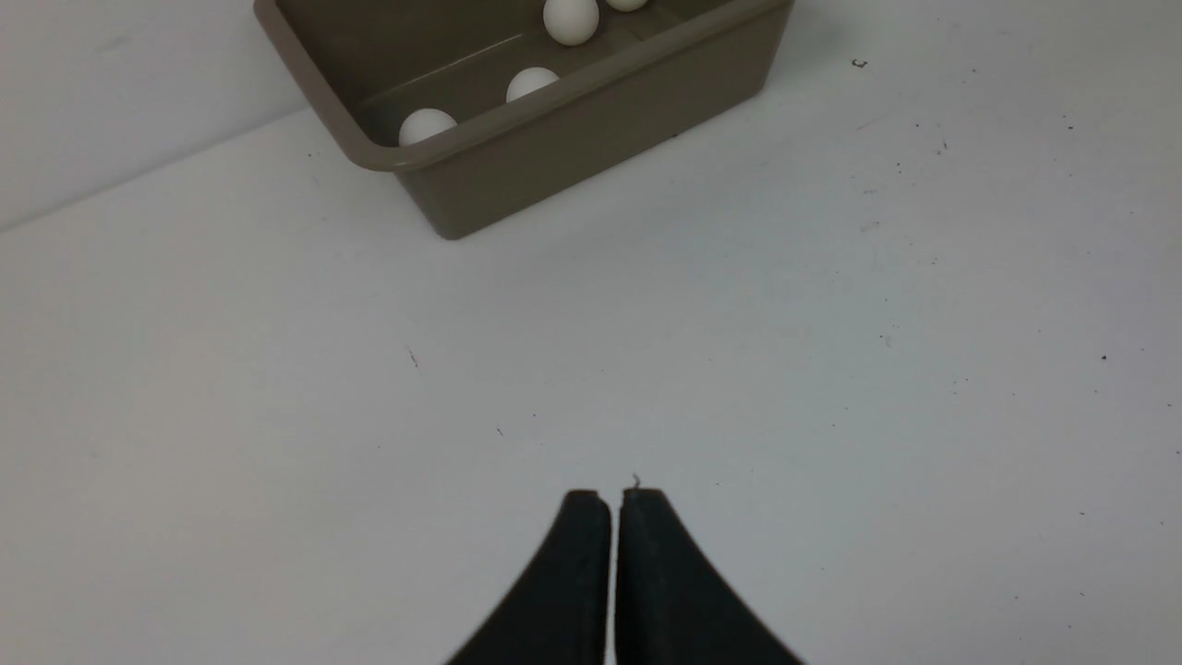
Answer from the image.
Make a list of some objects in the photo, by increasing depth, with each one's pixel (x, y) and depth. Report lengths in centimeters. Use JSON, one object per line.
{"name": "brown plastic bin", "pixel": [538, 116], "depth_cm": 43.9}
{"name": "white egg", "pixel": [423, 124], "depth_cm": 50.3}
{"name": "white egg", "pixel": [530, 79], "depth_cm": 51.9}

